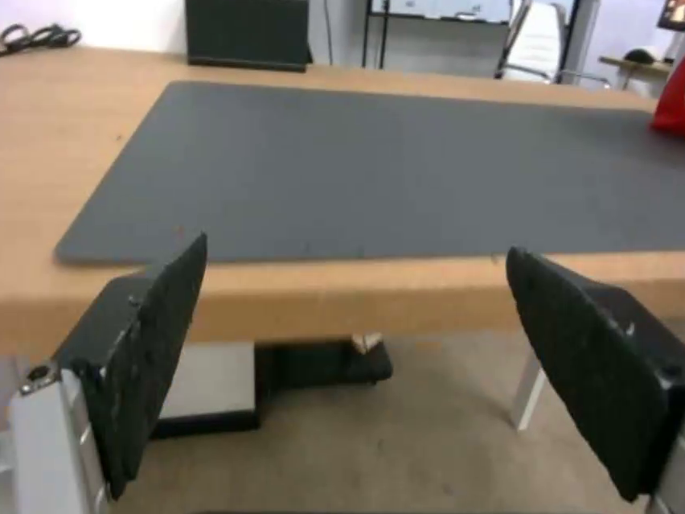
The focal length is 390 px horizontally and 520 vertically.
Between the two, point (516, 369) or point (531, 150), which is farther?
point (516, 369)

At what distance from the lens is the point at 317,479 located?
3.385ft

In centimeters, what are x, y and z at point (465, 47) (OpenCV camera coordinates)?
(98.5, -126.7, 319.6)

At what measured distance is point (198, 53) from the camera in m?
0.63

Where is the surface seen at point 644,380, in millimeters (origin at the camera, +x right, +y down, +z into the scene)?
(58, 18, 78)

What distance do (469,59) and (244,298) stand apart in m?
3.45

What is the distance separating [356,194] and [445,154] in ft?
0.45

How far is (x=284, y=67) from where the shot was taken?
26.06 inches

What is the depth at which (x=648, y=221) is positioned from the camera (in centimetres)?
31.3

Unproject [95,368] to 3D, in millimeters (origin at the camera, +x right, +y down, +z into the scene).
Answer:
(-48, 16, 74)

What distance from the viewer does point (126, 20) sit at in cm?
69.7

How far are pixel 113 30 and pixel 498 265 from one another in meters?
0.76

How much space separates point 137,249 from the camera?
20.4 cm

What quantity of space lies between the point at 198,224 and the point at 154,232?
0.03 m

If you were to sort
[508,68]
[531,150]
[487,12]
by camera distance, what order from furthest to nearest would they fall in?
1. [487,12]
2. [508,68]
3. [531,150]

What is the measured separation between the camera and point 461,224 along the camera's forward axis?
27.3 centimetres

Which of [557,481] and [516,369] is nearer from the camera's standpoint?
[557,481]

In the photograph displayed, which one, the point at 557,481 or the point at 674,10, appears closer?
the point at 557,481

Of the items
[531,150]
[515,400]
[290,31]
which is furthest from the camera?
[515,400]

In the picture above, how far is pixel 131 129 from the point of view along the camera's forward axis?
35.5 centimetres

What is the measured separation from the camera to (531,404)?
1.22 meters

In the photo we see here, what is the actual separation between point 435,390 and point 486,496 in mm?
311

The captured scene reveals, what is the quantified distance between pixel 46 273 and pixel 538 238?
0.959 feet
